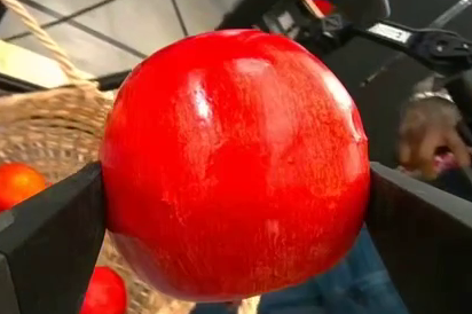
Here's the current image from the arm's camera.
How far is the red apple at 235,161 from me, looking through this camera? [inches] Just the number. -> 3.3
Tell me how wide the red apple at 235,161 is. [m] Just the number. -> 0.068
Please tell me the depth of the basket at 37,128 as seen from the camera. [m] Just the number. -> 0.530
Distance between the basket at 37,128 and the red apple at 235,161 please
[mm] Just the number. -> 506
